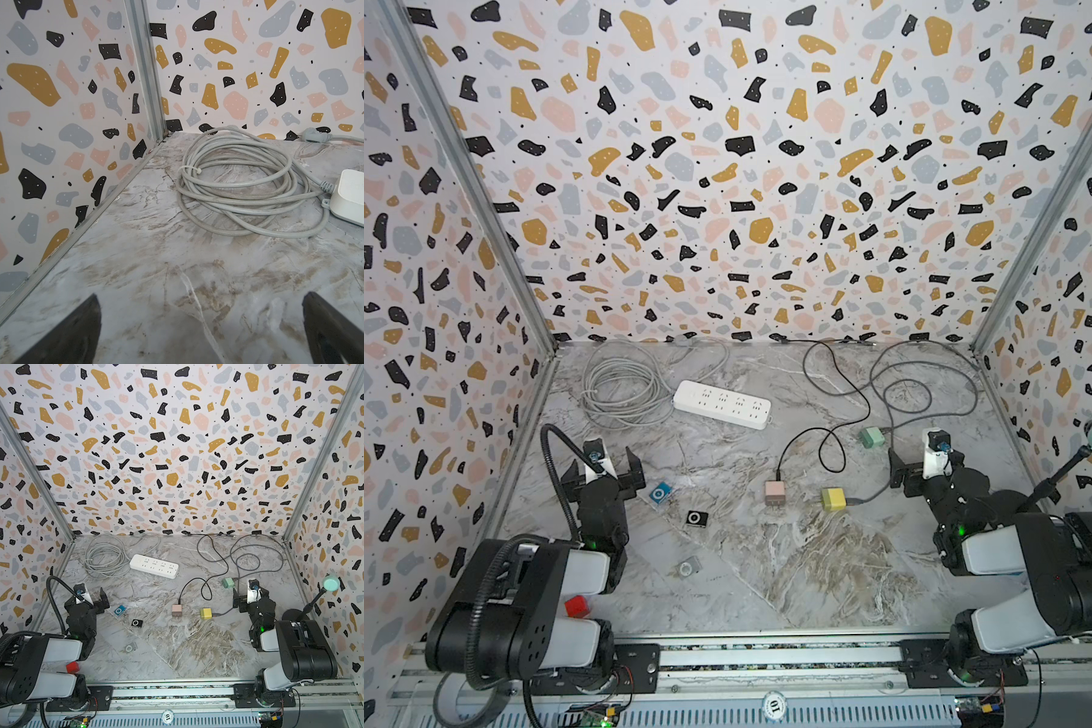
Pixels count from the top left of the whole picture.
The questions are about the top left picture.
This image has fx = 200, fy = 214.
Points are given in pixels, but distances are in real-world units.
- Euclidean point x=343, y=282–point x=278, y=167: 7.6 inches
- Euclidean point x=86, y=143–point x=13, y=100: 4.6 inches
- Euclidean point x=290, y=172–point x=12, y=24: 16.6 inches
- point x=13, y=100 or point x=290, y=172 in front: point x=13, y=100
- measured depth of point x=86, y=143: 15.2 inches
